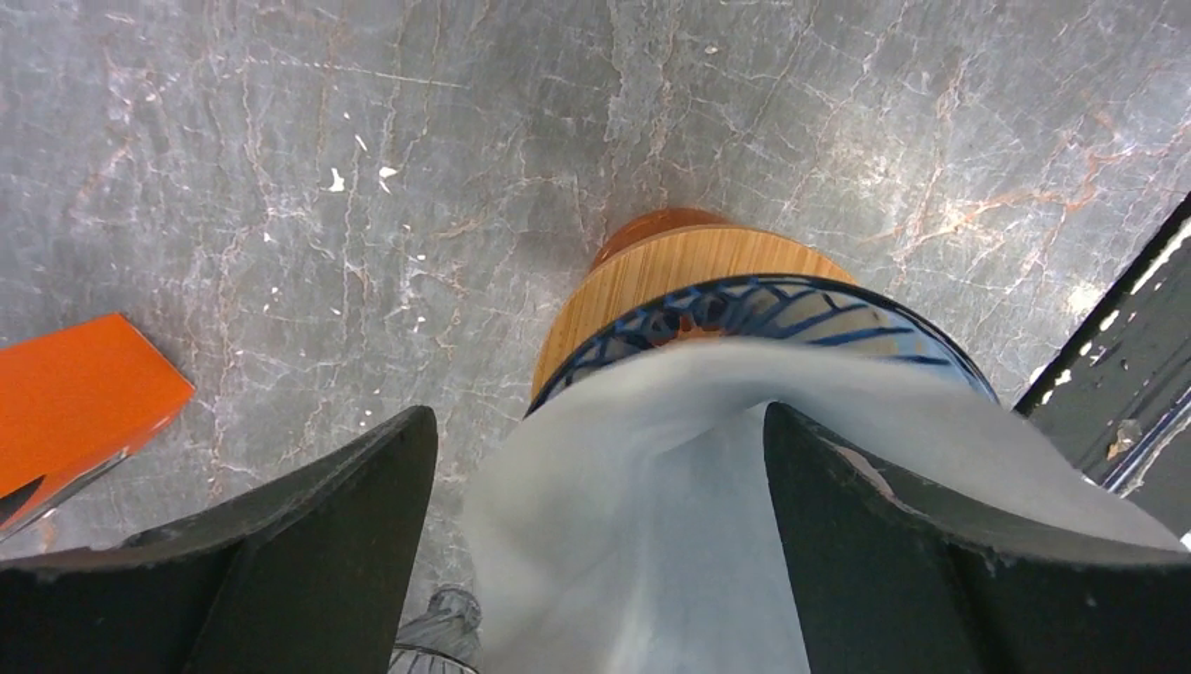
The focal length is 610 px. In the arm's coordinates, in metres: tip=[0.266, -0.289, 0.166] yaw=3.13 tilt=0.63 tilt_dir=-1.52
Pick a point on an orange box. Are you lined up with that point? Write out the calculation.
Orange box: at (93, 392)
Where the gripper would land if lowered straight down: (616, 298)
Offset right in the picture ≈ -0.233 m
Offset up in the picture ≈ -0.033 m
Picture right, in the arm's axes = (cos(yaw), sin(yaw)) = (cos(3.13), sin(3.13)) = (-1.000, 0.012)
Picture up, in the arm's axes = (-sin(yaw), cos(yaw)) = (-0.012, -1.000)
Move = offset right * picture right + offset up * picture up = -0.233 * (-1.000, 0.012) + (-0.033) * (-0.012, -1.000) = (0.233, 0.030) m
Goal = tip + move = (0.266, -0.289) + (0.233, 0.030) = (0.499, -0.259) m
Length of the move = sqrt(0.233^2 + 0.030^2) = 0.235 m
Lined up (within 0.02 m)? 0.235 >= 0.02, so no
